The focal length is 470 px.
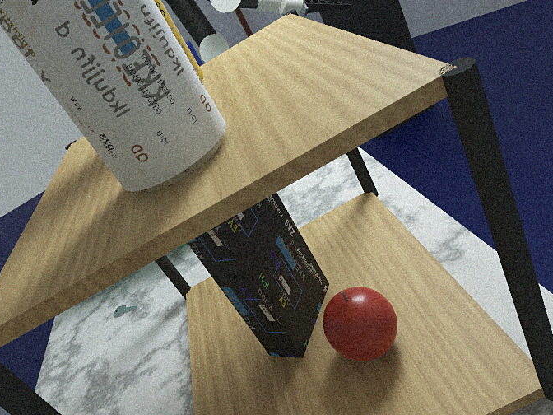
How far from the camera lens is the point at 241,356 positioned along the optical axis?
1.559 ft

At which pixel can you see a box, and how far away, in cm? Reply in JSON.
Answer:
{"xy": [267, 275], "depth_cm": 40.8}

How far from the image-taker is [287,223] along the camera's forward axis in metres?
0.447

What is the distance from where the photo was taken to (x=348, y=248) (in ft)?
1.748

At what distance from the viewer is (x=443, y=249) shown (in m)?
0.483

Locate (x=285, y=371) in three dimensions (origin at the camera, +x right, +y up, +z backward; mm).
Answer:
(9, -150, -434)

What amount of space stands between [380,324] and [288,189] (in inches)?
14.68

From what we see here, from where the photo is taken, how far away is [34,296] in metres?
0.231

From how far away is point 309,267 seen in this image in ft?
1.544

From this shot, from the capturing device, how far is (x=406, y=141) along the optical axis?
8.140ft

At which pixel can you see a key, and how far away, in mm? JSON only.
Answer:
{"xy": [123, 310], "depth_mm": 662}

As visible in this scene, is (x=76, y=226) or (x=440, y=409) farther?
(x=440, y=409)

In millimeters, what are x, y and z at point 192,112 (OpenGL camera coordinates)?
(-45, 51, -251)

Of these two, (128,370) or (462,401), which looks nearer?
(462,401)

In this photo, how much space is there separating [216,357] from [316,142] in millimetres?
339

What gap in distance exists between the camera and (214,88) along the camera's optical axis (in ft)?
1.280

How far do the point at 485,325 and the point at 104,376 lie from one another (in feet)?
1.424

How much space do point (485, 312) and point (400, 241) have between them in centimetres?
12.7

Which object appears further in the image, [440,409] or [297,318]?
[297,318]
